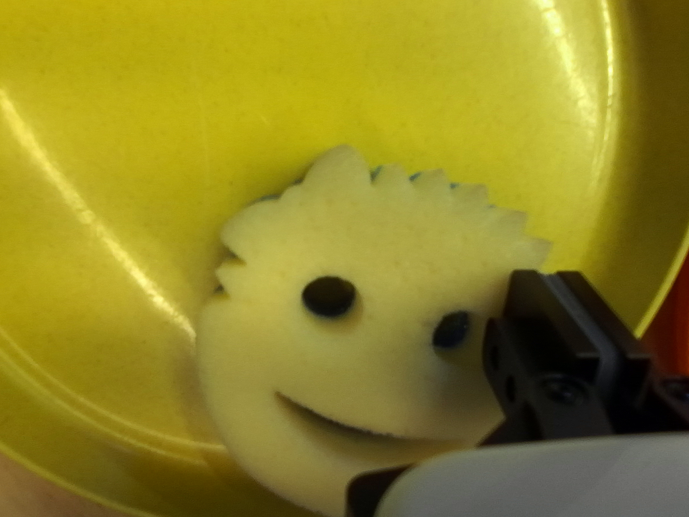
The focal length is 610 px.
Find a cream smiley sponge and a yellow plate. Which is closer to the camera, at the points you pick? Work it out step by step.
Cream smiley sponge: at (370, 251), depth: about 15.9 cm
Yellow plate: at (97, 103), depth: about 18.2 cm
Depths: 15.9 < 18.2
Answer: cream smiley sponge
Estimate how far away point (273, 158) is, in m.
0.188
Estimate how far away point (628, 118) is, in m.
0.188
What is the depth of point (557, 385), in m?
0.115
